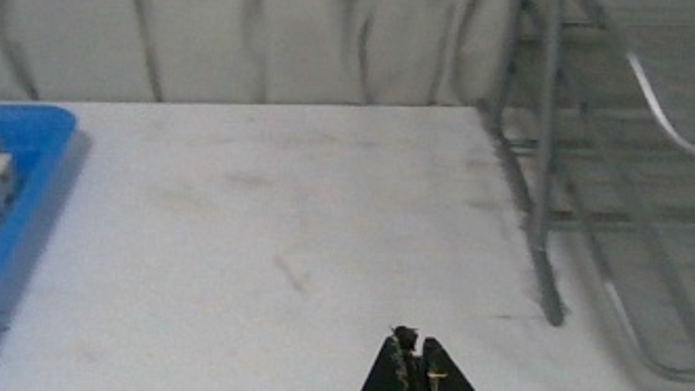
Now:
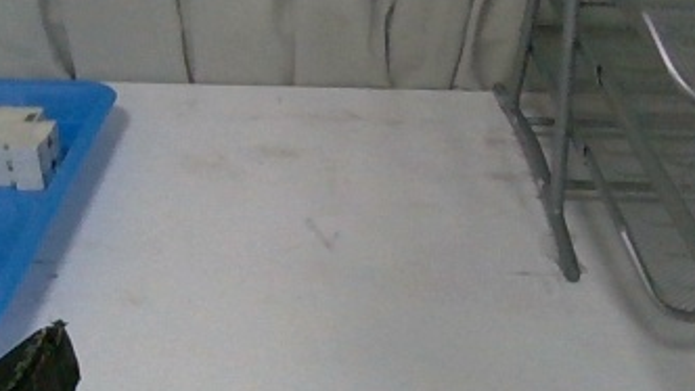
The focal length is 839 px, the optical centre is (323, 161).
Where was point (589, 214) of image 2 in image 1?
[573, 247]
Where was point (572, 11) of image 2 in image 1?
[555, 35]
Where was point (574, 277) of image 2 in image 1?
[557, 320]
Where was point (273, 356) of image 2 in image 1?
out of view
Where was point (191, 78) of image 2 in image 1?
[158, 97]
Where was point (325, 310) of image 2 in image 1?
[293, 363]
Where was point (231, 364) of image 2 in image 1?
out of view
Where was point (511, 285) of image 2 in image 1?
[491, 331]
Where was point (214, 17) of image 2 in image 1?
[180, 35]
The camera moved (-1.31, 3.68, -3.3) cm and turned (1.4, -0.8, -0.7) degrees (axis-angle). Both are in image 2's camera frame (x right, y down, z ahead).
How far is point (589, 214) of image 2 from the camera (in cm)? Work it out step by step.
Same point in image 1: (573, 247)
Lens distortion: small
With the camera's turn undone = (573, 247) rotated by (-1.4, 0.8, 0.7) degrees = (585, 271)
Shift in y = 271 - 214 = 57 px
Pixels from centre = 271 - 161 = 110 px
Depth = (focal length * move down - pixels from centre * move ahead) / shift = (839 * 3.68 - 110 * (-3.3)) / 57 = (3087.52 - (-363)) / 57 = 3450.52 / 57 = 60.5 cm
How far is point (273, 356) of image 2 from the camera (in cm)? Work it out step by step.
Same point in image 1: out of view, so can't triangulate
Depth by eye ≈ 47.2 cm
